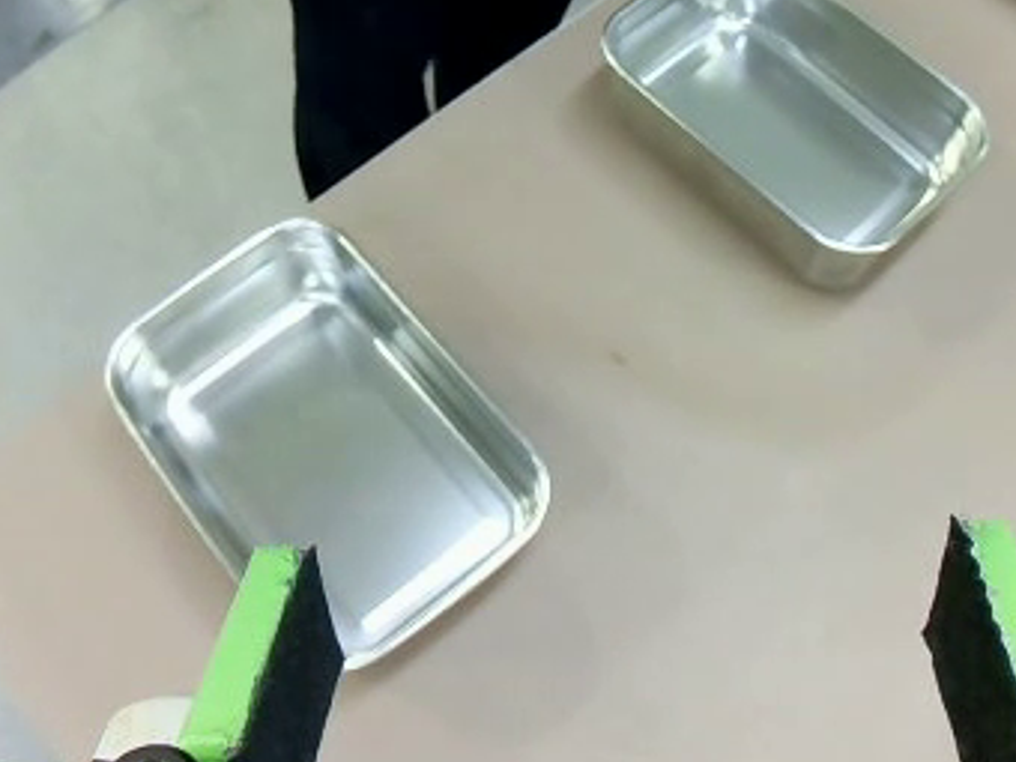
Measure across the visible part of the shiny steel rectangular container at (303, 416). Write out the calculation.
True size: about 13.2 cm
Edge pixels: (208, 540), (434, 340)
Size in pixels = sqrt((434 - 208)^2 + (540 - 340)^2) = 302 px
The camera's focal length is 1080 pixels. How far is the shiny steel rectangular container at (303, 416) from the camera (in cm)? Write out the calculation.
Depth = focal length * true size / size in pixels = 1080 * 13.2 / 302 = 47.2 cm
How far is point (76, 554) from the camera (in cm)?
46.6
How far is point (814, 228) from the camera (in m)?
0.493
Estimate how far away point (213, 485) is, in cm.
48.0
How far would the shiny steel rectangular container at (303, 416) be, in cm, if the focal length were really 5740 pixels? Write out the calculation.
Depth = focal length * true size / size in pixels = 5740 * 13.2 / 302 = 250.9 cm
